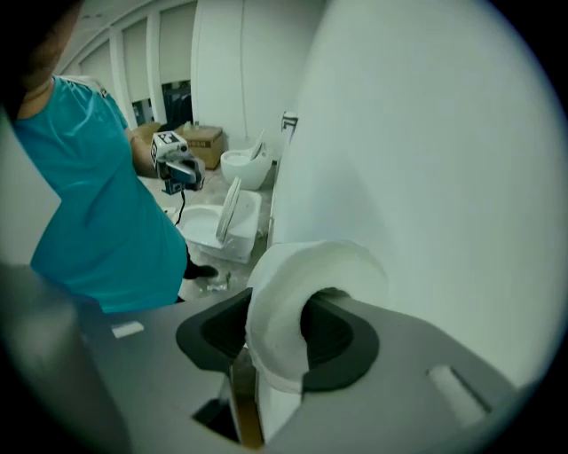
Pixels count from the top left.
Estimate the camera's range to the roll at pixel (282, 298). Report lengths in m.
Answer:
0.08 m.
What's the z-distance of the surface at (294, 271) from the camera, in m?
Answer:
0.08 m.
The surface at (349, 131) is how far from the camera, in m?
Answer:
0.19 m.
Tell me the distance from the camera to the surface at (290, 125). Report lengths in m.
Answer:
0.87 m.
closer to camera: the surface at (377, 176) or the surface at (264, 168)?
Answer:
The surface at (377, 176).
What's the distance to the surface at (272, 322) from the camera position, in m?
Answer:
0.08 m.
